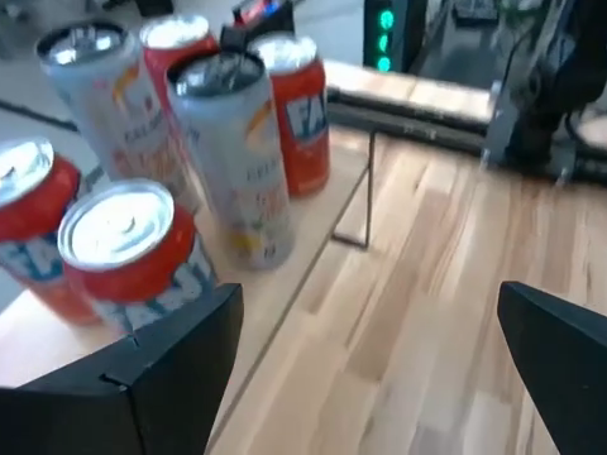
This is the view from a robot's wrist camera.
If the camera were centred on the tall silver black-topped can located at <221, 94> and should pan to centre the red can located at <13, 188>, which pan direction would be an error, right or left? Right.
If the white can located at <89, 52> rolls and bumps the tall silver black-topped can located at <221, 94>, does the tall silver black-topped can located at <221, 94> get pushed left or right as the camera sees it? Right.
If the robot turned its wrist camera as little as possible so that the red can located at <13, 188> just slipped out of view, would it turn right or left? Right.
